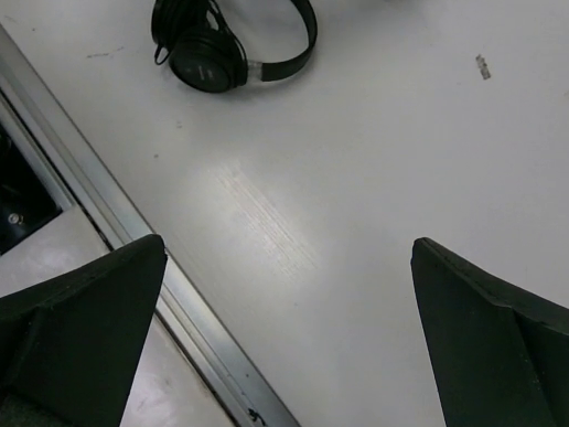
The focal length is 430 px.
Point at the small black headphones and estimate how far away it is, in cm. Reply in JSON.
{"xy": [206, 55], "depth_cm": 40.7}
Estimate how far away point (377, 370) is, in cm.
38.4
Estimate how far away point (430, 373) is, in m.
0.384
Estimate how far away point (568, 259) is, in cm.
41.8
